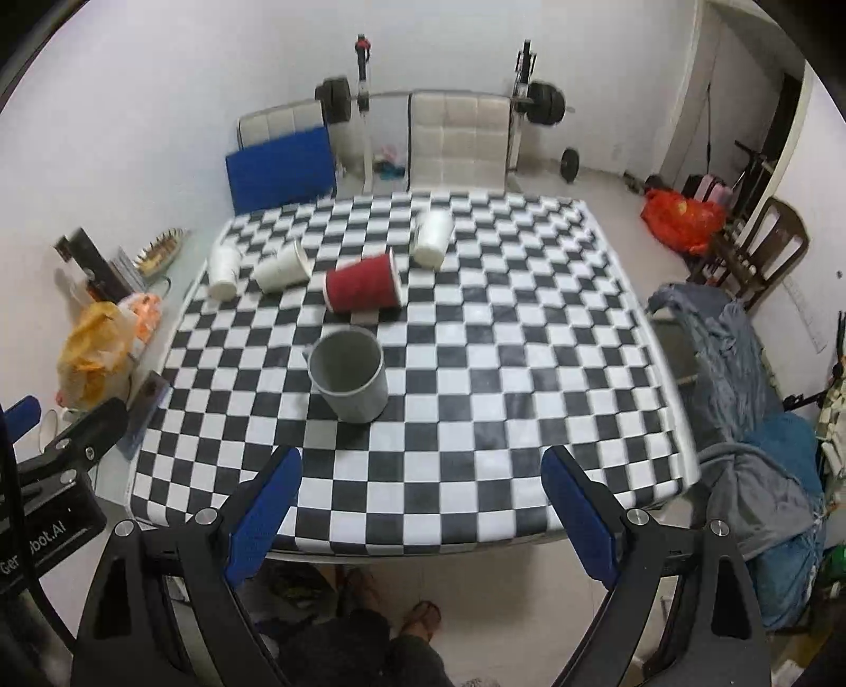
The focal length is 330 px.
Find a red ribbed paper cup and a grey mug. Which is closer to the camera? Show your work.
Red ribbed paper cup: at (368, 285), depth ≈ 44.8 cm
Grey mug: at (345, 363), depth ≈ 38.4 cm
Depths: 38.4 < 44.8
Closer: grey mug
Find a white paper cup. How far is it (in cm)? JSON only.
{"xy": [286, 268], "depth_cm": 49.3}
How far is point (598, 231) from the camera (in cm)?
63.6
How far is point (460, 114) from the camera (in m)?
0.987
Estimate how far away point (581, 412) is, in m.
0.417
